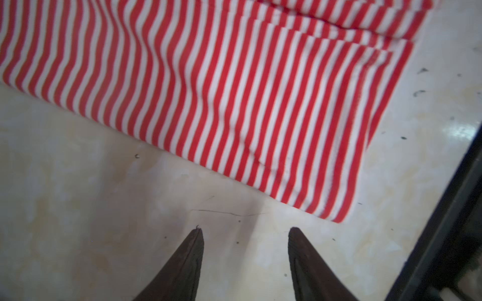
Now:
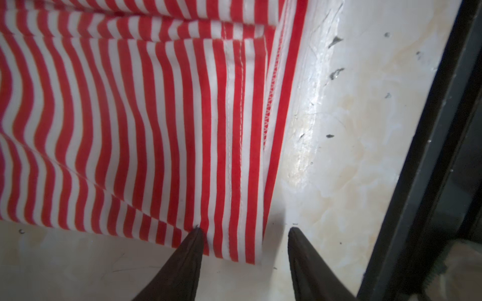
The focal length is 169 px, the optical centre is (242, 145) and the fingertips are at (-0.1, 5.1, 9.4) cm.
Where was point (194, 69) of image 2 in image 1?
[331, 62]
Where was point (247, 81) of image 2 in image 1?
[367, 80]
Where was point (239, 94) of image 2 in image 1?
[359, 88]
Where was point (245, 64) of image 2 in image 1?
[370, 67]
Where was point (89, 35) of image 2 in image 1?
[270, 21]
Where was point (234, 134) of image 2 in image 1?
[350, 115]
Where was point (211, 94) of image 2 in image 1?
[335, 83]
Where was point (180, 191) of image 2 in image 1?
[288, 151]
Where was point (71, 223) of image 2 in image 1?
[198, 156]
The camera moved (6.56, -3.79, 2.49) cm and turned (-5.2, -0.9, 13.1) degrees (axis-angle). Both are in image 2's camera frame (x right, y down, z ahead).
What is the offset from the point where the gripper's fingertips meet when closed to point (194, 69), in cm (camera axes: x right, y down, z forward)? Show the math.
Same point in image 1: (331, 62)
Lens distortion: small
With the camera's turn undone = (331, 62) rotated by (5.2, 0.9, -13.1) degrees = (315, 21)
Disparity in x = 315 - 194 = 121 px
Pixels from centre = 315 - 242 = 73 px
Depth = (focal length * move right - pixels from centre * move ahead) / disparity = (169 * 6.56 - 73 * 2.49) / 121 = (1108.64 - 181.77) / 121 = 926.87 / 121 = 7.7 cm
Right of the camera ≈ -2.2 cm
Down from the camera ≈ -3.2 cm
Offset = (right, down, depth) - fingertips = (-2.2, -3.2, 7.7) - (-0.1, 5.1, 9.4) = (-2.1, -8.3, -1.7) cm
If I closed now, would that point be between the fingertips? no
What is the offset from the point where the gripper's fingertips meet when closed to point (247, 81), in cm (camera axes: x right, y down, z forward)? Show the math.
Same point in image 1: (367, 80)
Lens distortion: small
With the camera's turn undone = (367, 80) rotated by (5.2, 0.9, -13.1) degrees = (356, 32)
Disparity in x = 356 - 247 = 109 px
Pixels from centre = 356 - 242 = 114 px
Depth = (focal length * move right - pixels from centre * move ahead) / disparity = (169 * 6.56 - 114 * 2.49) / 109 = (1108.64 - 283.86) / 109 = 824.78 / 109 = 7.6 cm
Right of the camera ≈ 0.2 cm
Down from the camera ≈ -2.7 cm
Offset = (right, down, depth) - fingertips = (0.2, -2.7, 7.6) - (-0.1, 5.1, 9.4) = (0.3, -7.8, -1.8) cm
If I closed now, would that point be between the fingertips? no
